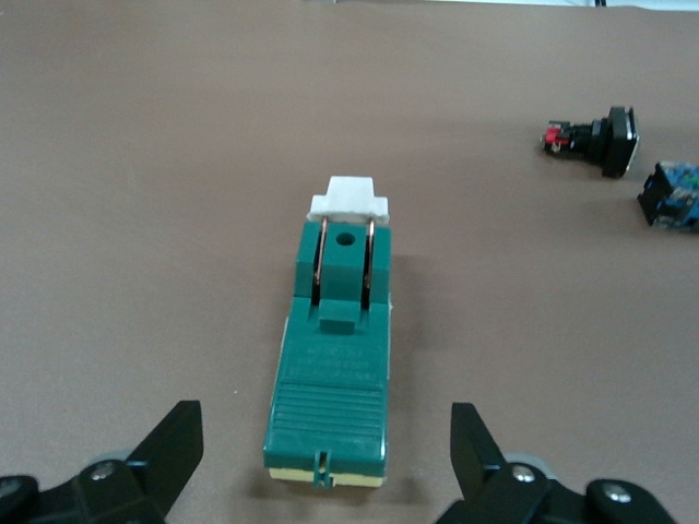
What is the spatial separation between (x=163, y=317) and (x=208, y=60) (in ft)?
1.07

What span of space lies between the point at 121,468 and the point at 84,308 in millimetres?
138

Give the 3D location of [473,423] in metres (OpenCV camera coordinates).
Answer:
(0.038, 0.049, 0.132)

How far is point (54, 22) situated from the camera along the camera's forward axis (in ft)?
1.61

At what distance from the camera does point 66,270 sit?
0.23 meters

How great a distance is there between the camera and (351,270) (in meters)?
0.18

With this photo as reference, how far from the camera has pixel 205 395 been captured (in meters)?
0.19

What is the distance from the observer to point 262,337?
0.21 m

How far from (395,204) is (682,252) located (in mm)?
182

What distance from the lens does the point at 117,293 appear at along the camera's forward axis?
225mm

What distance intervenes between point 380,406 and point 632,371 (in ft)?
0.44

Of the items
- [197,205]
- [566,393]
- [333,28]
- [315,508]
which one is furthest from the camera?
[333,28]

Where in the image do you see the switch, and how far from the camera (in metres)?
[333, 372], 0.164 metres

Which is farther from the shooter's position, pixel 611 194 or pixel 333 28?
pixel 333 28

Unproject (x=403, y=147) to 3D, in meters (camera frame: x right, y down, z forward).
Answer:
(0.040, -0.094, 0.334)

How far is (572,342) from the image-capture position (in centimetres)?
21.5

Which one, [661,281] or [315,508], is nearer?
[315,508]

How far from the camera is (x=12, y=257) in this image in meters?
0.24
